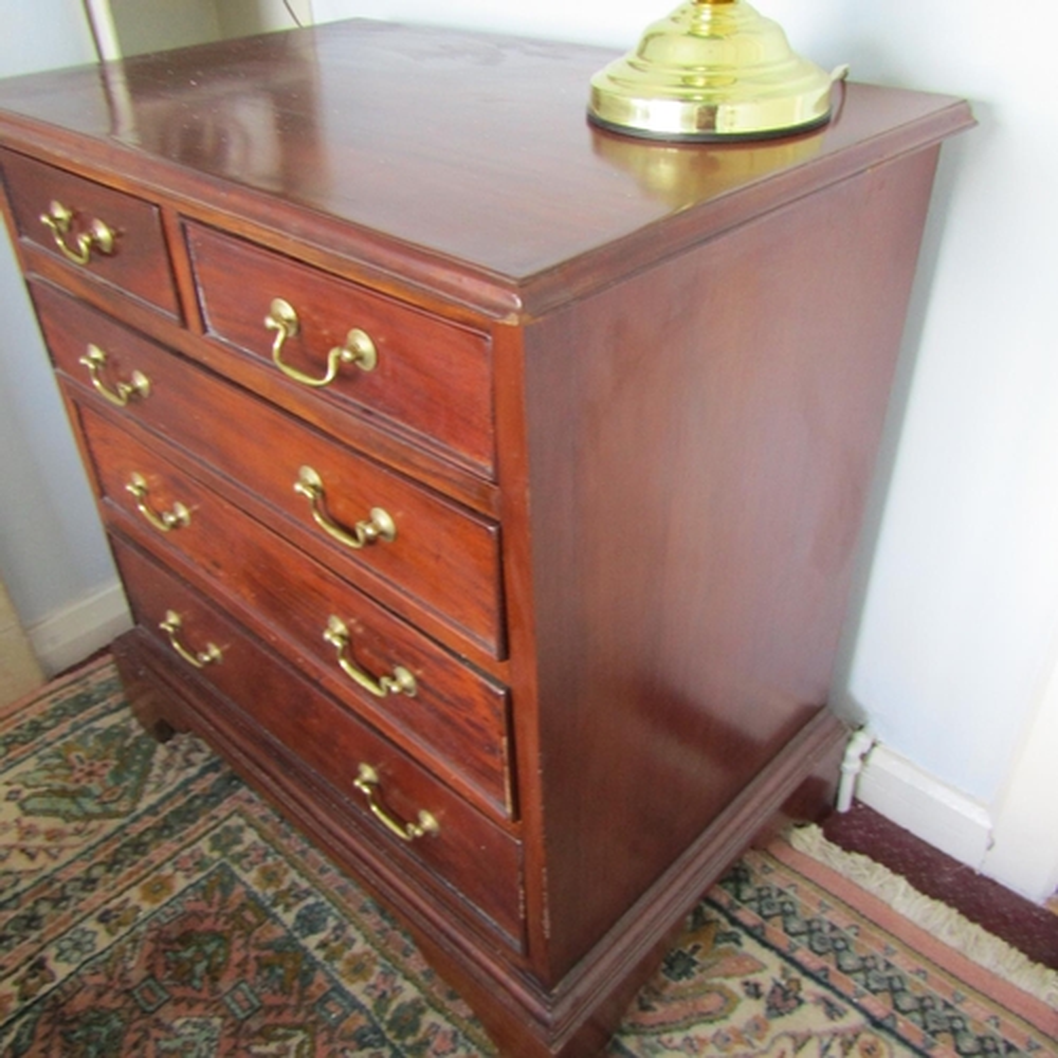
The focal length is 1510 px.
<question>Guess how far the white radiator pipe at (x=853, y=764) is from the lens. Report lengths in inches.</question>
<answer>Its depth is about 65.3 in.</answer>
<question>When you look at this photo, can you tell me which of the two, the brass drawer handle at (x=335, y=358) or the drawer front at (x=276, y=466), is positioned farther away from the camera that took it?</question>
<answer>The drawer front is the farther one.</answer>
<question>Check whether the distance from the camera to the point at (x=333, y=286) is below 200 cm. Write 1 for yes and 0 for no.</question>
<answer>1</answer>
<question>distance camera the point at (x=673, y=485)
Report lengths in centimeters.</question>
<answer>118.7 cm or so.</answer>
